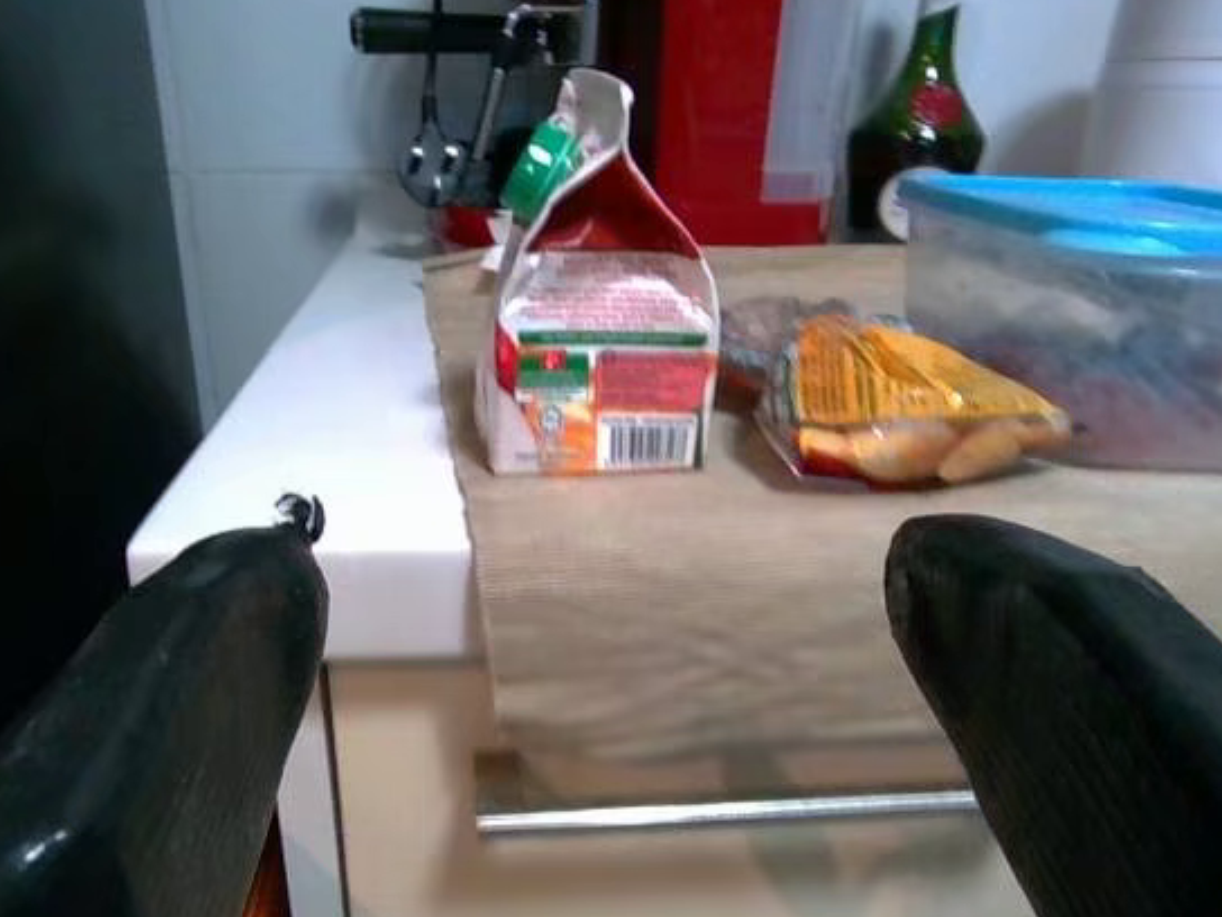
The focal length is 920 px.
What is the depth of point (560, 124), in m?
0.27
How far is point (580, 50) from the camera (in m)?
0.58
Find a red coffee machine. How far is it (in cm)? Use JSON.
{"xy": [686, 52], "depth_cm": 52.8}
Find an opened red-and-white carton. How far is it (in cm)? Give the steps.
Location: (596, 327)
Endpoints: (585, 475), (628, 87)
Apparent span = √((628 − 585)² + (475 − 87)²) = 390 px
Physical span ≈ 11.3 cm
Depth = focal length × physical span / apparent span = 920 × 11.3 / 390 = 26.7 cm
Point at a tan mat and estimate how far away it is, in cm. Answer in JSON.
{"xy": [710, 572], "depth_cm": 24.8}
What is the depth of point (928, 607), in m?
0.09
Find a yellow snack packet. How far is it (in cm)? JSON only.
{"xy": [892, 389], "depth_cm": 27.8}
